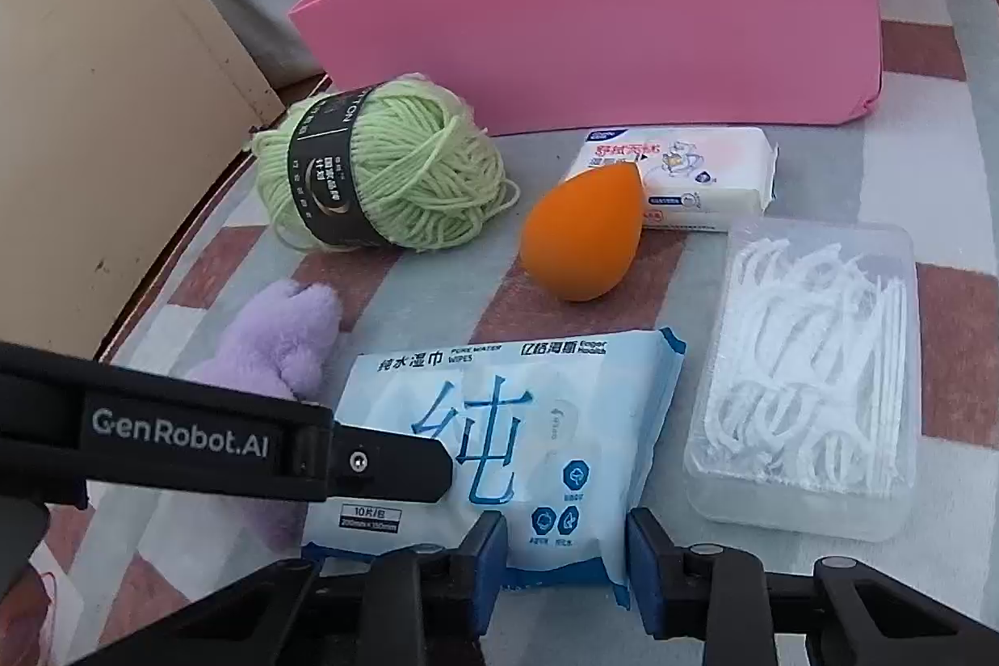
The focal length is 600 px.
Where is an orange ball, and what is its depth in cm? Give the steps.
Pixel: (580, 235)
Edge pixels: (581, 173), (581, 301)
Apparent size = 301 - 173 = 128 px
Physical size ≈ 4.5 cm
Distance from the camera = focal length * physical size / apparent size = 600 * 4.5 / 128 = 21.1 cm
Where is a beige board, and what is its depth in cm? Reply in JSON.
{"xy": [100, 89], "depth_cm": 31.1}
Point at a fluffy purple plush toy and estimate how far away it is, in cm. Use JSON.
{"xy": [274, 348], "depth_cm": 22.5}
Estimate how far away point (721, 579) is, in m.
0.087
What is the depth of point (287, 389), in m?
0.220
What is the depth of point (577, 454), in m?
0.152
